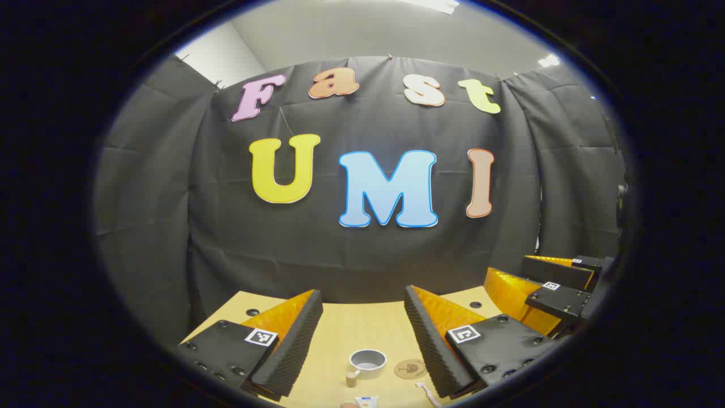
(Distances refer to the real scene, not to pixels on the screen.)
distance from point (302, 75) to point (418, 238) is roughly 1201 mm
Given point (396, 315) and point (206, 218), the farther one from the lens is point (206, 218).
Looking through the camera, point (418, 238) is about 740 mm away.
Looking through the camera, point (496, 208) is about 745 mm away.
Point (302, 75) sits 764 mm from the camera.
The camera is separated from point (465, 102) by 743 mm.
